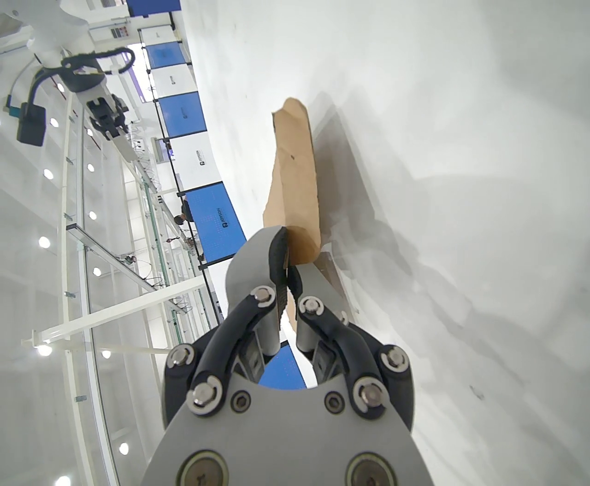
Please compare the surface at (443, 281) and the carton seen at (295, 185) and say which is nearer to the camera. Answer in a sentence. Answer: In the comparison between the surface at (443, 281) and the carton seen at (295, 185), the closer to the camera is the surface at (443, 281).
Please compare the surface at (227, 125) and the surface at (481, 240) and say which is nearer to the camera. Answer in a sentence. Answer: In the comparison between the surface at (227, 125) and the surface at (481, 240), the closer to the camera is the surface at (481, 240).
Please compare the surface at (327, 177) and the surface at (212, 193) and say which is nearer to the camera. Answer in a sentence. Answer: In the comparison between the surface at (327, 177) and the surface at (212, 193), the closer to the camera is the surface at (327, 177).
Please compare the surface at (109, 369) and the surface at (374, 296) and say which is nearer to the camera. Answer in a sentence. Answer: In the comparison between the surface at (109, 369) and the surface at (374, 296), the closer to the camera is the surface at (374, 296).
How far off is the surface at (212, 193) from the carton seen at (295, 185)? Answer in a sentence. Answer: Measured in 3D, the distance from the carton seen at (295, 185) to the surface at (212, 193) is 376.8 centimeters.
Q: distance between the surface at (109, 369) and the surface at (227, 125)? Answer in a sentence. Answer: The segment joining the surface at (109, 369) and the surface at (227, 125) has a length of 542.3 centimeters.
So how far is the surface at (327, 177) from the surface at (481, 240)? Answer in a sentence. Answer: Going straight from the surface at (327, 177) to the surface at (481, 240) covers 8.7 centimeters.
